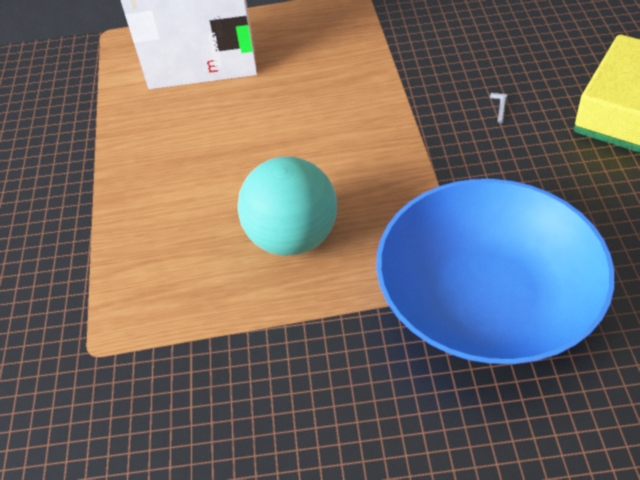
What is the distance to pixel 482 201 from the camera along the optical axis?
538 millimetres

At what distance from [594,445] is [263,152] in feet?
1.08

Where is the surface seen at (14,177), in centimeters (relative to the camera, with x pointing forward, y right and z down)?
(62.3, -24.7, -5.1)

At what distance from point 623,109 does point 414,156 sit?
157 mm

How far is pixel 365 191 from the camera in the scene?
0.58 meters

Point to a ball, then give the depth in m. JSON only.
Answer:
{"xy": [287, 206], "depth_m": 0.498}

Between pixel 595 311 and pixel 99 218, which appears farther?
pixel 99 218

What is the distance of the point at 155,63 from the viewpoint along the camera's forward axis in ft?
2.17

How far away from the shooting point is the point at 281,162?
0.51 m

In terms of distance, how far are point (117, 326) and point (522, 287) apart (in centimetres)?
27.3

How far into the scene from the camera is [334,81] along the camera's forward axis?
2.198 feet

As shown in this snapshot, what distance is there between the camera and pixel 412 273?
0.52 metres

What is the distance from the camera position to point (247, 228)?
51.7 centimetres

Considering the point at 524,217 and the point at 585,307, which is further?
the point at 524,217

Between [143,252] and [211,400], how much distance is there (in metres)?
0.14

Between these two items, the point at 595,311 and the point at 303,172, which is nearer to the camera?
the point at 595,311

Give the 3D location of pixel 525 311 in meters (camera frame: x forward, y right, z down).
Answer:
(0.499, 0.133, 0.046)

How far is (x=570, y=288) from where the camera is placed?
0.50m
